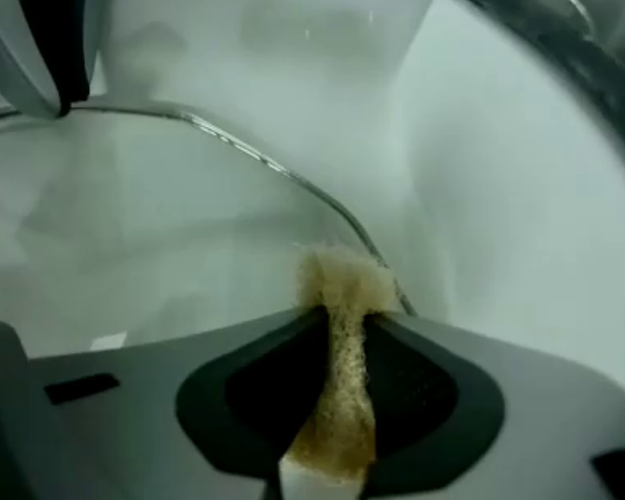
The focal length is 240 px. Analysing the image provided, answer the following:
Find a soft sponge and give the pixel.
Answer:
(339, 407)

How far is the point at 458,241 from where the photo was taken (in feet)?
0.36

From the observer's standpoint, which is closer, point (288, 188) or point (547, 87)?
point (547, 87)

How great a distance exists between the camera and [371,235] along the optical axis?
0.16 meters

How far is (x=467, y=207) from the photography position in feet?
0.34

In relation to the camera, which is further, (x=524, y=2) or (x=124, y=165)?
(x=124, y=165)

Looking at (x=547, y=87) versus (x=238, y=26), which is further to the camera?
(x=238, y=26)

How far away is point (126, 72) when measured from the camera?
0.377 ft

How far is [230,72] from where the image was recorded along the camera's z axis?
12.6 centimetres

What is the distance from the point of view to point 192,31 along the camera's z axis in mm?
109

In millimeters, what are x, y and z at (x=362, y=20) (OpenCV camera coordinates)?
(28, -145, 112)

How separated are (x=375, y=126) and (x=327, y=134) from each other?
0.116ft

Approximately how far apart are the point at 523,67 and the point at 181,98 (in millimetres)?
186

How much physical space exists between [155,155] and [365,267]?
0.14 metres

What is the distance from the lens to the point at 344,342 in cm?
11.0

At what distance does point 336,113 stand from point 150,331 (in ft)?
0.56

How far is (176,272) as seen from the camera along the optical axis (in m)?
0.13

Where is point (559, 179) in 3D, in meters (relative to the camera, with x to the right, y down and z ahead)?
(0.086, -0.020, 0.059)
